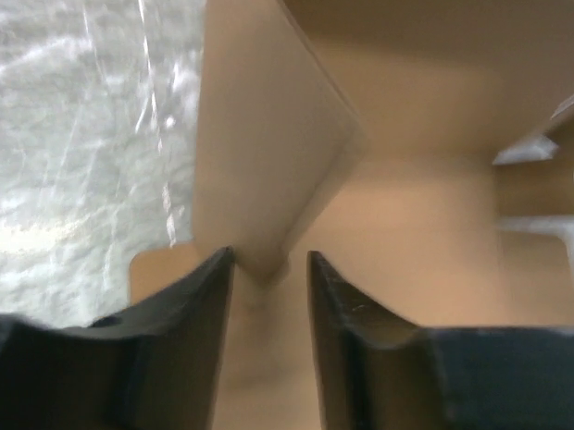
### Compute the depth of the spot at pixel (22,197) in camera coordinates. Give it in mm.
Approximately 202 mm

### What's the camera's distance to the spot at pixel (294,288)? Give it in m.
Approximately 0.260 m

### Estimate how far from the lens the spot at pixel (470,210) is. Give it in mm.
Approximately 333 mm

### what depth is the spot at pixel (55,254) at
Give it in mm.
Approximately 204 mm

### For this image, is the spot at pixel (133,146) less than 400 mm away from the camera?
Yes

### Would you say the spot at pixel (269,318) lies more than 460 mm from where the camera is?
No

